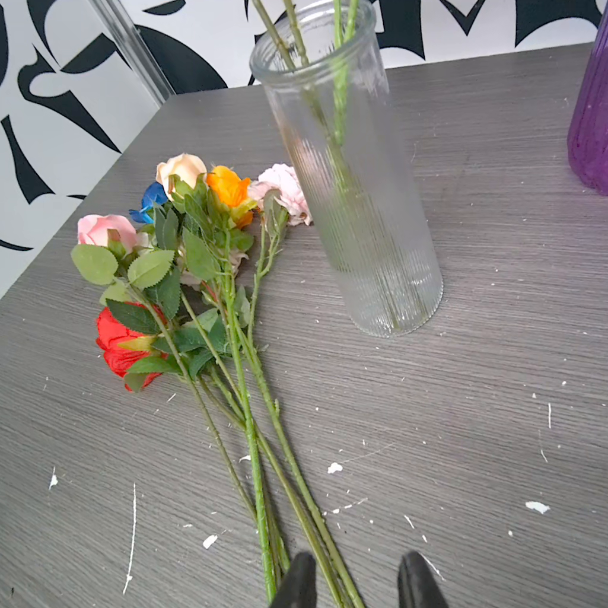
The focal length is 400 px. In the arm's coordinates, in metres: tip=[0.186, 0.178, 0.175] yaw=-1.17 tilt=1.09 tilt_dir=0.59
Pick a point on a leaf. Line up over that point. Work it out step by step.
Leaf: pixel (94, 258)
Spot straight below the gripper: (456, 603)
Error right in the picture ≈ -0.308 m
Error up in the picture ≈ 0.280 m
Picture right, in the arm's axes = (cos(yaw), sin(yaw)) = (cos(-1.17), sin(-1.17)) = (0.390, -0.921)
Picture up, in the arm's axes = (-sin(yaw), cos(yaw)) = (0.921, 0.390)
Move = error right × picture right + error up × picture up = -0.308 × (0.390, -0.921) + 0.280 × (0.921, 0.390) = (0.138, 0.393) m
New position = tip + move = (0.186, 0.178) + (0.138, 0.393) = (0.324, 0.571) m
Distance to move = √(0.138² + 0.393²) = 0.417 m
Lined up already (within 0.02 m)? 0.417 ≥ 0.02, so no
